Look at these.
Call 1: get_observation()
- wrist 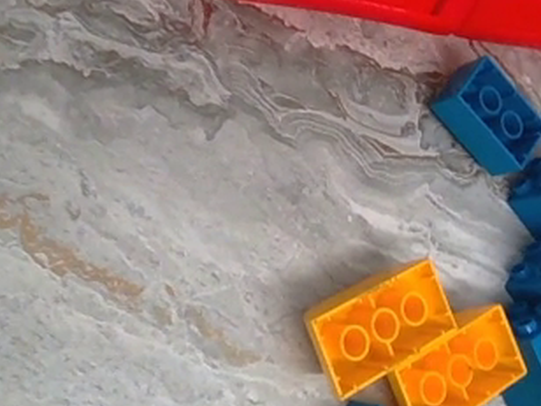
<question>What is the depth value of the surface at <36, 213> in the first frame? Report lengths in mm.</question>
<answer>244</answer>
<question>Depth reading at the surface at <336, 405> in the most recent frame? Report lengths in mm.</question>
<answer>291</answer>
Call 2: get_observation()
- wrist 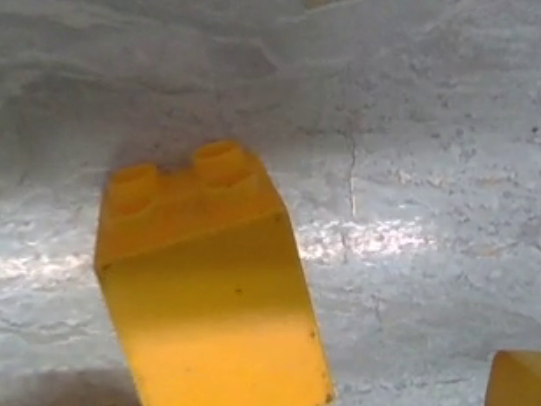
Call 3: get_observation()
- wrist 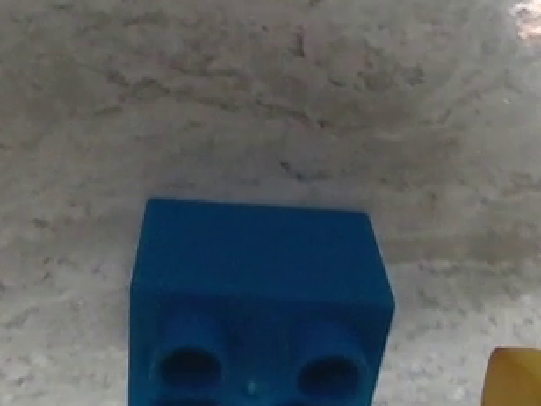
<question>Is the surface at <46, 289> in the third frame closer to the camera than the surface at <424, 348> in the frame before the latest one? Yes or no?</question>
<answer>yes</answer>
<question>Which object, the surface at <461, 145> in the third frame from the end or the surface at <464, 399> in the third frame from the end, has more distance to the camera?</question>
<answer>surface at <461, 145> in the third frame from the end</answer>
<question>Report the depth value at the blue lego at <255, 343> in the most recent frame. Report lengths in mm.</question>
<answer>86</answer>
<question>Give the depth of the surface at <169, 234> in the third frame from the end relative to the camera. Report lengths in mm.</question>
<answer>266</answer>
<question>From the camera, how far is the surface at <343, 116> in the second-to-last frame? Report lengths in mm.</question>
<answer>138</answer>
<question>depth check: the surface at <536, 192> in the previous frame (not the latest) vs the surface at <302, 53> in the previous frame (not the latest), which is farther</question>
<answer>surface at <536, 192> in the previous frame (not the latest)</answer>
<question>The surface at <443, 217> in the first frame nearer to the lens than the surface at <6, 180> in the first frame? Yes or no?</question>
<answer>no</answer>
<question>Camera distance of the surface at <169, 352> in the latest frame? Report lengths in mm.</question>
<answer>80</answer>
